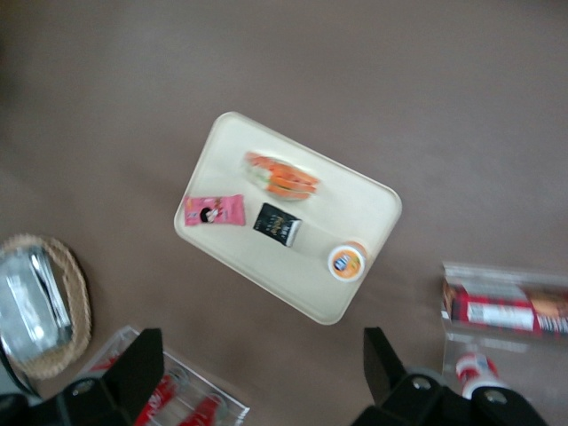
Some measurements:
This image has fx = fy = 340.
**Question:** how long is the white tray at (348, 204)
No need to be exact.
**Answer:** 0.38 m.

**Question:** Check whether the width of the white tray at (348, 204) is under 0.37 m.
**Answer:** Yes.

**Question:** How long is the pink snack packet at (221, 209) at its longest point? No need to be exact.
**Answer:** 0.12 m.

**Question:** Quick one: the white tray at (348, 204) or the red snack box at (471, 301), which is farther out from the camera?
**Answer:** The white tray.

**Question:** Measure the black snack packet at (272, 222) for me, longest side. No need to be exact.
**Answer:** 0.08 m.

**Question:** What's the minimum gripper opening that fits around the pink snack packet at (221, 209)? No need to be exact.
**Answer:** 0.05 m.

